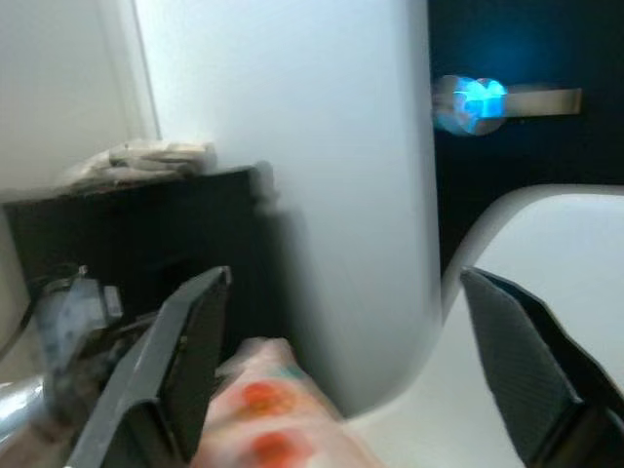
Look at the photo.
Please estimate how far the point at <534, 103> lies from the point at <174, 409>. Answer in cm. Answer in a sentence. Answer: As the crow flies, the point at <534, 103> to the point at <174, 409> is 52.0 cm.
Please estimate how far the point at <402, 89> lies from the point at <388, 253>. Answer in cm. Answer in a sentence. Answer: As the crow flies, the point at <402, 89> to the point at <388, 253> is 30.1 cm.
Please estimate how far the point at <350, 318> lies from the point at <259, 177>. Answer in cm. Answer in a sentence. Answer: As the crow flies, the point at <350, 318> to the point at <259, 177> is 36.9 cm.
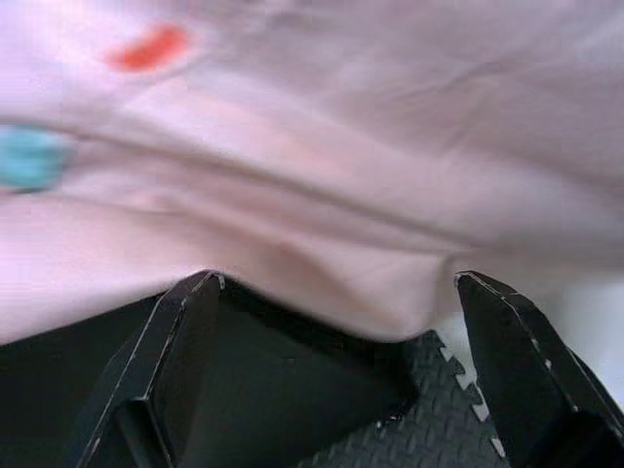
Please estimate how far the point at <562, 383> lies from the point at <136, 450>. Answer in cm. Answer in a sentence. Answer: As the crow flies, the point at <562, 383> to the point at <136, 450> is 7.3 cm.
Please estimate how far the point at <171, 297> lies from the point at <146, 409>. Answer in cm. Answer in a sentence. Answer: As the crow flies, the point at <171, 297> to the point at <146, 409> is 2.5 cm.
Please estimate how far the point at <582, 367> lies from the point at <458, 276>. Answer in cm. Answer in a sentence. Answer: As the crow flies, the point at <582, 367> to the point at <458, 276> is 4.5 cm.
